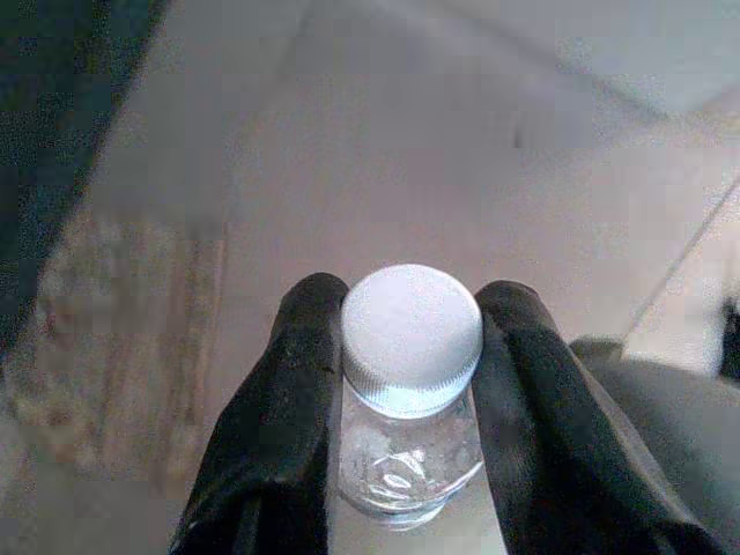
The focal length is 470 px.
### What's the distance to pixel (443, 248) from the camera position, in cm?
63.4 cm.

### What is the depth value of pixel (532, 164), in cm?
60.2 cm.

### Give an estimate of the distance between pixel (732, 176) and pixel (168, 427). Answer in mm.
863 mm.

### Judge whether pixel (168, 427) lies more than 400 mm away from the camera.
Yes.

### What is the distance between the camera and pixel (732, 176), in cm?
56.4 cm.

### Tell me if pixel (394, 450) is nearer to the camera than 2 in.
No.

